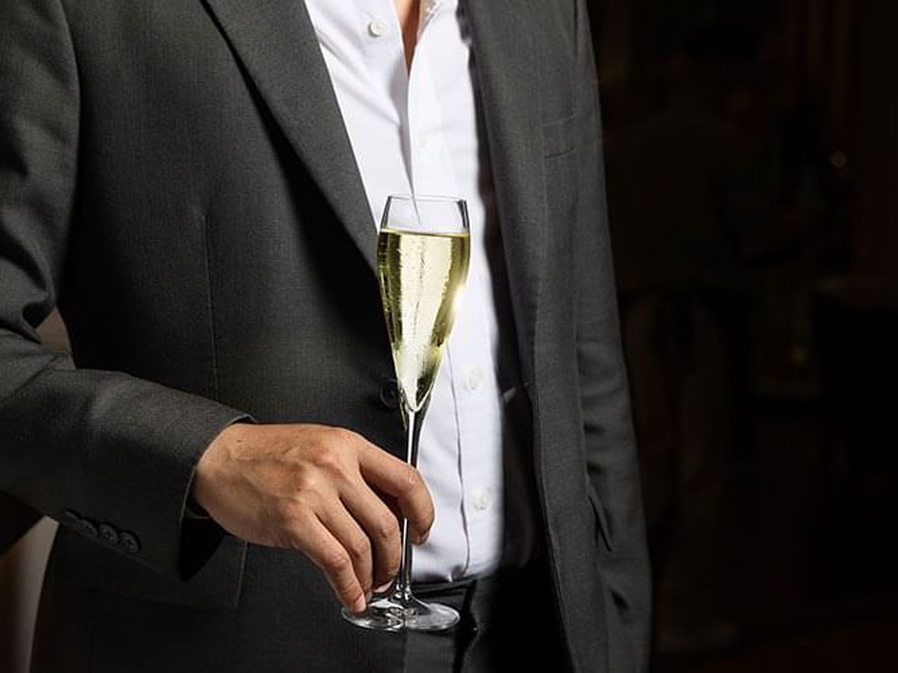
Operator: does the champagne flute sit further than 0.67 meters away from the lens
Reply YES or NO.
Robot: YES
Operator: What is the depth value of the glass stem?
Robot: 1.26 meters
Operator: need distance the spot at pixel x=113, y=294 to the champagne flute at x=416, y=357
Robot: 0.24 meters
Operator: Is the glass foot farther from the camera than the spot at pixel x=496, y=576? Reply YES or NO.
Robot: NO
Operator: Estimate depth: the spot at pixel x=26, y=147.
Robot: 1.35 meters
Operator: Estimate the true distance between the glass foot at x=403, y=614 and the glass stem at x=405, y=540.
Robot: 0.05 meters
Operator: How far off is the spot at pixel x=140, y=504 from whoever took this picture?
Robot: 1.29 meters
